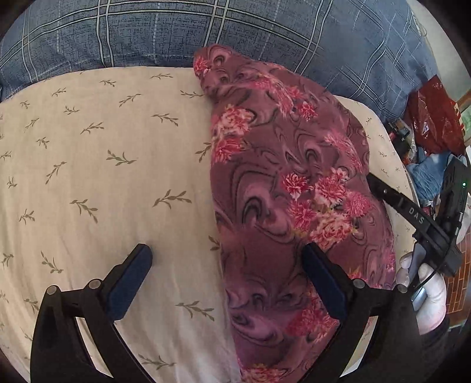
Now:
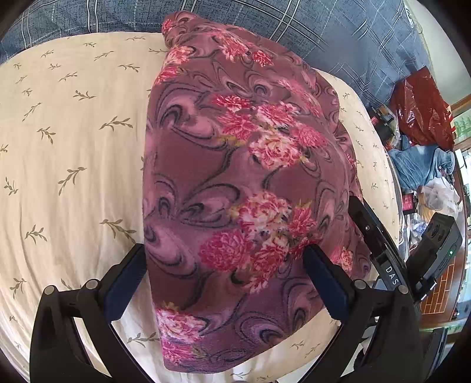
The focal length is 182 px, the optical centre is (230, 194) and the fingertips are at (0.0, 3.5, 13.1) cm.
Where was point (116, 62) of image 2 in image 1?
[147, 110]
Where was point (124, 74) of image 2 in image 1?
[162, 127]
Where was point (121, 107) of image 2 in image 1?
[171, 176]
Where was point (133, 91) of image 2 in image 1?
[180, 153]
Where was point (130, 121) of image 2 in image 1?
[187, 194]
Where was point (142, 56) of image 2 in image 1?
[176, 102]
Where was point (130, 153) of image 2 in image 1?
[196, 233]
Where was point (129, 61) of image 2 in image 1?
[163, 109]
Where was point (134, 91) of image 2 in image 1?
[180, 153]
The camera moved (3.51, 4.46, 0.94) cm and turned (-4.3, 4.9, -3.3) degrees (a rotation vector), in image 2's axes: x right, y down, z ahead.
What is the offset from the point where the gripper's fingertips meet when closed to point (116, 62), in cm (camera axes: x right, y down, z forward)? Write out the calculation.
In image 1: (147, 110)
Lens distortion: too large to triangulate
Depth: about 12.7 cm
Right of the camera: about -12.4 cm
Down from the camera: about -14.3 cm
From the fingertips = (right, down, depth) - fingertips = (-12.4, -14.3, 12.7) - (0.0, 3.5, 13.1) = (-12.4, -17.8, -0.4) cm
Between the fingers? no
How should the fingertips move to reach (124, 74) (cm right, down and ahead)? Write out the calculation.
In image 1: (162, 127)
Lens distortion: too large to triangulate
Depth: about 12.7 cm
Right of the camera: about -10.6 cm
Down from the camera: about -12.0 cm
From the fingertips = (right, down, depth) - fingertips = (-10.6, -12.0, 12.7) - (0.0, 3.5, 13.1) = (-10.6, -15.5, -0.4) cm
Between the fingers? no
